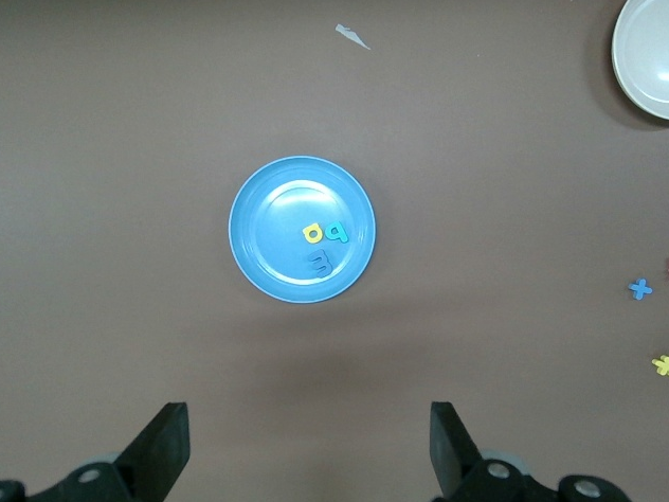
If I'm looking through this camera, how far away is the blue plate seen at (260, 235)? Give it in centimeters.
That's 57 centimeters.

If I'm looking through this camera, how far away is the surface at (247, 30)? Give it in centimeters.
That's 56 centimeters.

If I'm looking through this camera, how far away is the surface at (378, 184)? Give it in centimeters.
That's 57 centimeters.

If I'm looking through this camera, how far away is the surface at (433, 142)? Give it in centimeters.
That's 56 centimeters.

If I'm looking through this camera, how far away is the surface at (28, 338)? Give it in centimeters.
That's 59 centimeters.

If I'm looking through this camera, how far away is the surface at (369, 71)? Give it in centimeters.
That's 56 centimeters.

